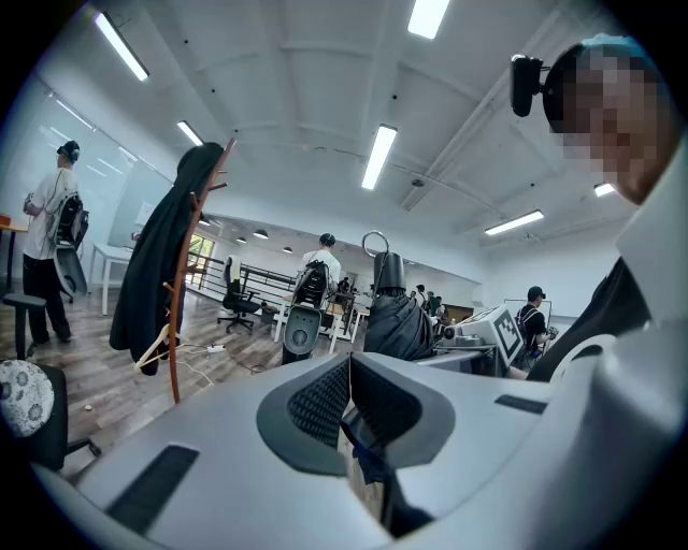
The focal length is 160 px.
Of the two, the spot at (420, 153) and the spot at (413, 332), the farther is the spot at (420, 153).
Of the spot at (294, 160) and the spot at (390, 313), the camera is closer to the spot at (390, 313).
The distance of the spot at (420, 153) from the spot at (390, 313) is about 10.4 ft.
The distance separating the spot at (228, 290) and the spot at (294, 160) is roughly 9.9 ft.
